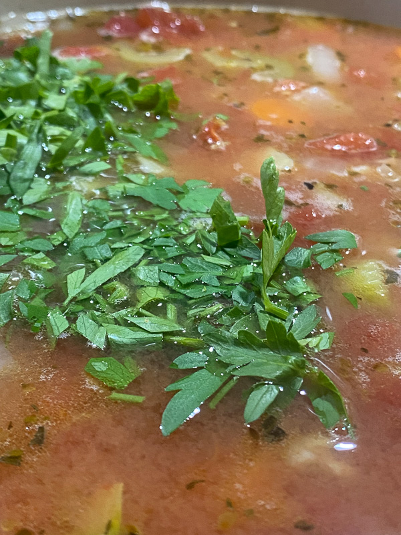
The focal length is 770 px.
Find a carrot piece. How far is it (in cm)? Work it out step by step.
Position in the image: (279, 112)
Opposite edges: (251, 106), (309, 118)
Apparent span = sqrt((309 - 251)^2 + (118 - 106)^2) = 59 px
Actual span: about 1.7 cm
Distance = focal length * actual span / apparent span = 770 * 1.7 / 59 = 22.2 cm
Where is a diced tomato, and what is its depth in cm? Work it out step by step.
Position in the image: (345, 143)
Opposite edges: (305, 144), (376, 143)
Apparent span = sqrt((376 - 305)^2 + (144 - 143)^2) = 71 px
Actual span: about 2.0 cm
Distance = focal length * actual span / apparent span = 770 * 2.0 / 71 = 21.7 cm
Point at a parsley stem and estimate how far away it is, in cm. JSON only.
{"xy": [185, 341], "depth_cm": 16.4}
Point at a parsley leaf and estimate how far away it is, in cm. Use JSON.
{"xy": [109, 372], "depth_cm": 16.2}
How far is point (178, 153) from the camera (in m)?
0.211
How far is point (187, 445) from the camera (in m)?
0.155
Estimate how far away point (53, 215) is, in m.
0.190
